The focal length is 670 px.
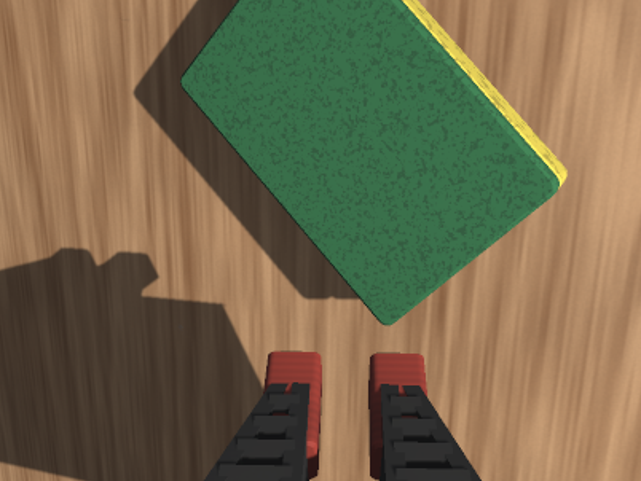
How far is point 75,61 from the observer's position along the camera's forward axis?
225mm

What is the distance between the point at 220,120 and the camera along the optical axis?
0.18 meters

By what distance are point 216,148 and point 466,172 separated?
8.7cm

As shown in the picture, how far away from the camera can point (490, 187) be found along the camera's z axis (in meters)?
0.15

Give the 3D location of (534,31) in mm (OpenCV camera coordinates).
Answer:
(52, -50, 166)

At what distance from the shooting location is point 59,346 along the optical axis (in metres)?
0.26

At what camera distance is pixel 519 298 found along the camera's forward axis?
18.0 cm

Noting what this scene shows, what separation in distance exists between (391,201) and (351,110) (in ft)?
0.08

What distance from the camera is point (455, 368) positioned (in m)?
0.19

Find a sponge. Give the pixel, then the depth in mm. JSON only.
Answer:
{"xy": [367, 118], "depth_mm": 161}

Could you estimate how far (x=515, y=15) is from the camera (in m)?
0.17

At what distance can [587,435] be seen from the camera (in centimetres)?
18.0

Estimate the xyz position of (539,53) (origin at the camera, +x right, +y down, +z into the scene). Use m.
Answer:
(0.053, -0.045, 0.166)
